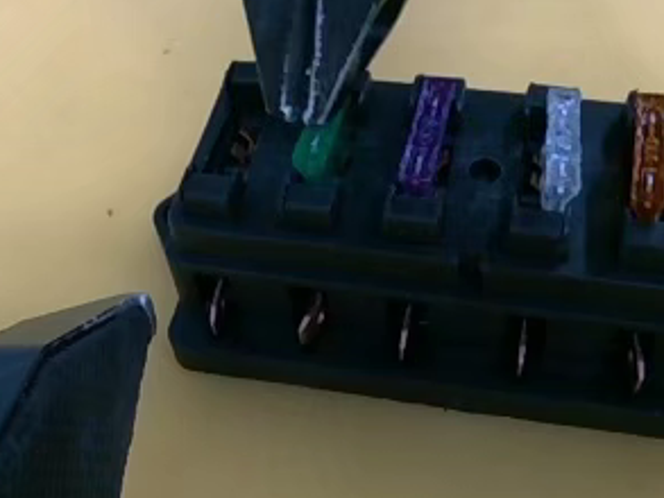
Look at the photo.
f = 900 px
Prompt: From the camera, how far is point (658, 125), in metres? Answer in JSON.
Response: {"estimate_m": 0.126}

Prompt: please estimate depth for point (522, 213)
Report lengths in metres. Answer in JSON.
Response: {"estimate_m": 0.121}

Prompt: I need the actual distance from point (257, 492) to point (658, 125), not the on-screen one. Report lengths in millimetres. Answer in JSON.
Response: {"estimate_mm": 79}

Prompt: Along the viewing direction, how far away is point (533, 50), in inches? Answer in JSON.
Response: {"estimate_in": 7.3}

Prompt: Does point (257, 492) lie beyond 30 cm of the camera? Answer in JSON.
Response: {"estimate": false}

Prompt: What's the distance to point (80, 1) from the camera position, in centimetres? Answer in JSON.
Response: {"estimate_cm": 20.4}

